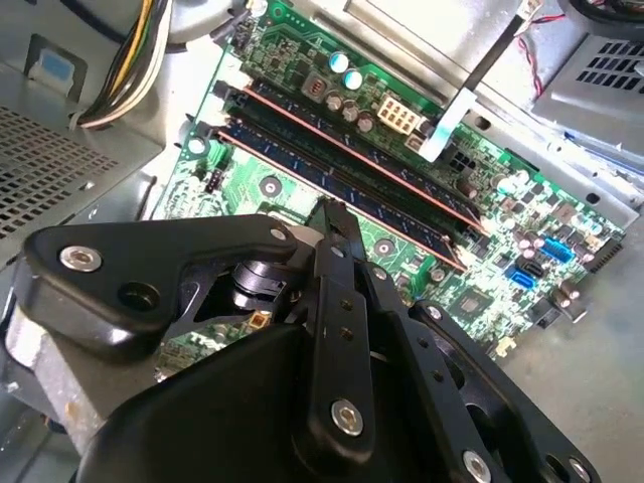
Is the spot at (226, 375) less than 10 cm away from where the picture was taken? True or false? True
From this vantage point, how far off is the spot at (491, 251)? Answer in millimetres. 237 mm
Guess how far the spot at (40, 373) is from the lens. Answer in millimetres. 67 mm
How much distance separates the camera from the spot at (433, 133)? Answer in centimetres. 18.4 cm
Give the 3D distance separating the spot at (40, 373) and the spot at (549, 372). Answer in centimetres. 26.0 cm
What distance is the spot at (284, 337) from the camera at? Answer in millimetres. 83 mm
